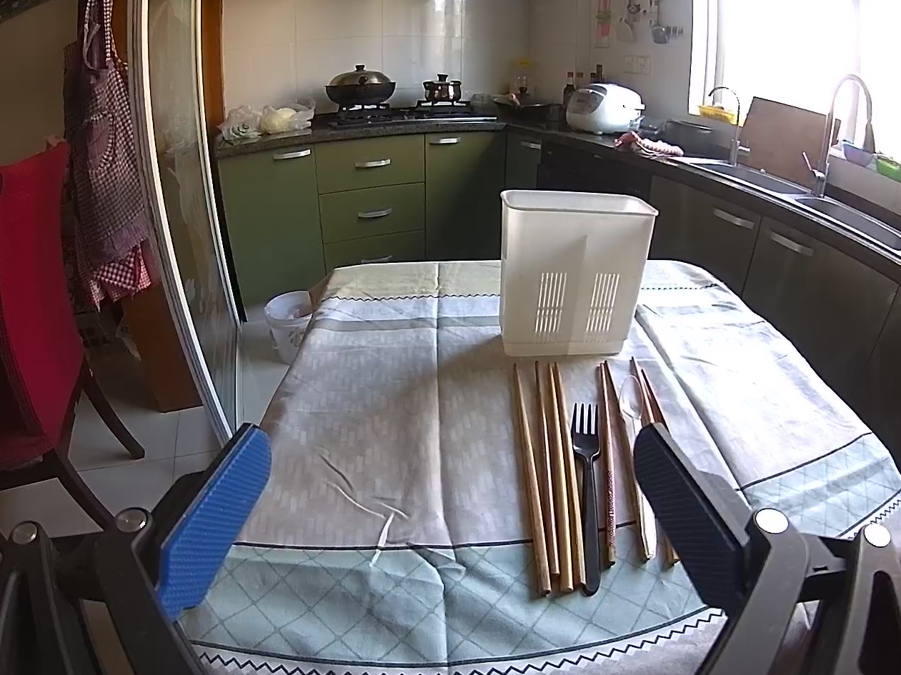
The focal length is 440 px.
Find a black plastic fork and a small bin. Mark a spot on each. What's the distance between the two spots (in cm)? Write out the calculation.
Black plastic fork: pixel (583, 430), depth ≈ 34.5 cm
Small bin: pixel (575, 253), depth ≈ 38.2 cm
Gap in the image plane ≈ 15.1 cm
Depth gap = 38.2 − 34.5 = 3.7 cm
Total distance = √(gap in the image plane² + depth gap²) = √(15.1² + 3.7²) = 15.5 cm
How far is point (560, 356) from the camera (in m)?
0.44
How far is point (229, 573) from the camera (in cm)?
21.8
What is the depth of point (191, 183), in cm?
110.9
